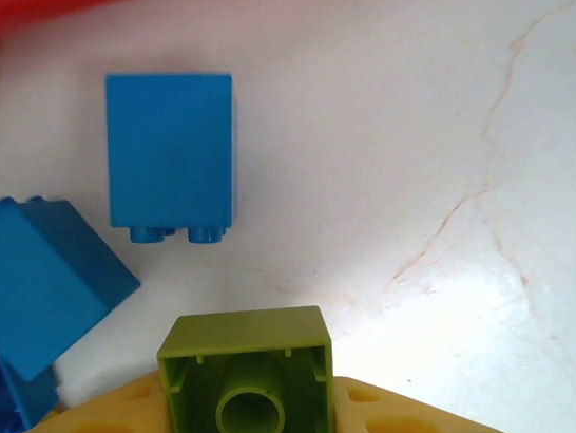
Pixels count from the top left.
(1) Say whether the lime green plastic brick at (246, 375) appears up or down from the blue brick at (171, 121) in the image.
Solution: down
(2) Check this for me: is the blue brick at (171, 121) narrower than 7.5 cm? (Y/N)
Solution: Y
